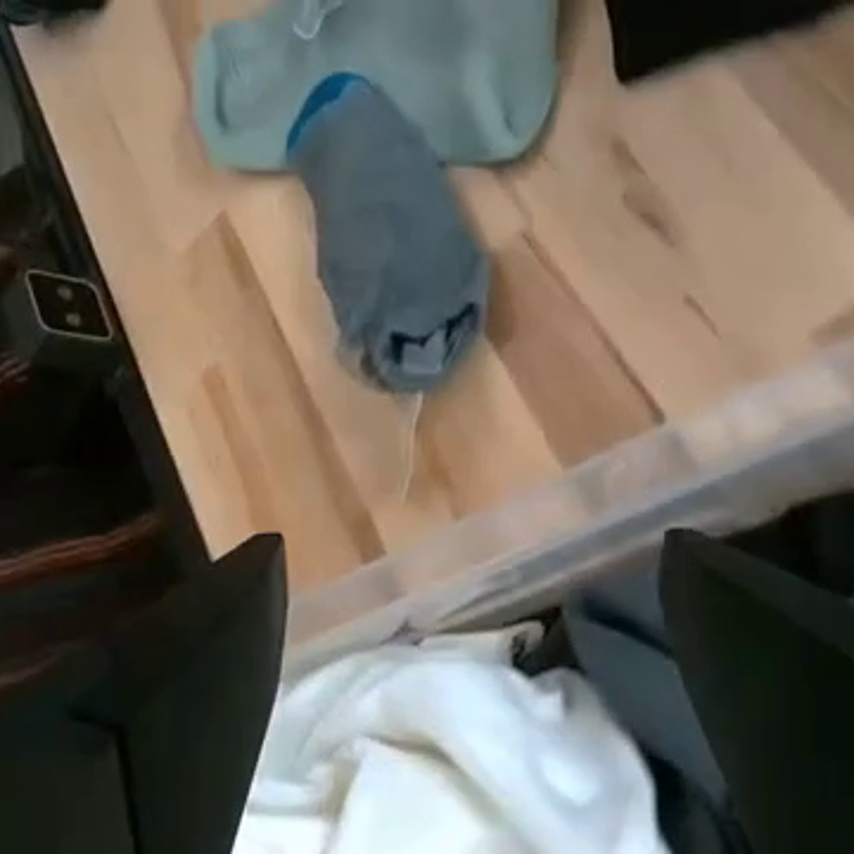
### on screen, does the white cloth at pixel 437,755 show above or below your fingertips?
Below

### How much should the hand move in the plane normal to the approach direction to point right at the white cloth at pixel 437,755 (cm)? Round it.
Left 1 centimeter, down 8 centimeters

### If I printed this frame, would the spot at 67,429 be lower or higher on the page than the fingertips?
Higher

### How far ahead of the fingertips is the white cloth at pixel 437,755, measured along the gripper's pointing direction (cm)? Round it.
4 centimeters

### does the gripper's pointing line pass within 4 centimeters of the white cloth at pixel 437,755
Nope

